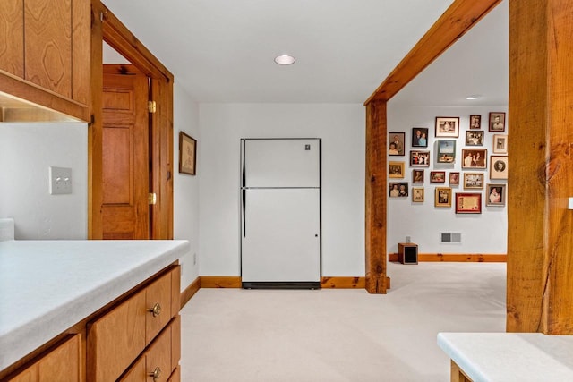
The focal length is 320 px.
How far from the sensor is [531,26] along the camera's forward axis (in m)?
1.15

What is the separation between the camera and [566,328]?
103cm

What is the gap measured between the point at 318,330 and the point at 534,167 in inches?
78.2

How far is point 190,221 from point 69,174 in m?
1.92

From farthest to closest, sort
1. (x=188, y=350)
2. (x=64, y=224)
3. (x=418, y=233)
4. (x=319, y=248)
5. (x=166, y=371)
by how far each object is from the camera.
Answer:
1. (x=418, y=233)
2. (x=319, y=248)
3. (x=188, y=350)
4. (x=64, y=224)
5. (x=166, y=371)

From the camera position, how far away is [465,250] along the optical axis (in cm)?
505

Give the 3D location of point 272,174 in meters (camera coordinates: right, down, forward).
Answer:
(-0.17, -0.20, 3.78)

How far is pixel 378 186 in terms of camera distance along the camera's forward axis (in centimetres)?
360

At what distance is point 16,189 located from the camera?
1.35 meters

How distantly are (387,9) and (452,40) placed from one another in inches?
22.8

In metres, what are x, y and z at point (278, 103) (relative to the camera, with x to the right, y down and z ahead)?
(-0.09, -1.06, 3.83)

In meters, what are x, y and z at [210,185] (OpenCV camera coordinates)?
(-0.92, -0.07, 3.84)

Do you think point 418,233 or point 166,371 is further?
point 418,233

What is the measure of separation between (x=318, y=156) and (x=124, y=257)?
9.89 feet

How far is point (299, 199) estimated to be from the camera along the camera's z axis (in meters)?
3.79

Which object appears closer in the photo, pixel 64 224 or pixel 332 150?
pixel 64 224

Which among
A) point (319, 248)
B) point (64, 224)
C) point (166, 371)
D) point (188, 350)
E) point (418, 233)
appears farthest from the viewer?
point (418, 233)

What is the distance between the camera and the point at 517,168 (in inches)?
48.4

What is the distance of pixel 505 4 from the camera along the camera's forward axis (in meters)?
1.97

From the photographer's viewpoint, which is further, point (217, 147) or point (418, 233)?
point (418, 233)

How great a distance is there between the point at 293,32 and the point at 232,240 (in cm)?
251

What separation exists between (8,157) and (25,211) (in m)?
0.24

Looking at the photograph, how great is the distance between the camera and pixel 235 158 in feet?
12.6
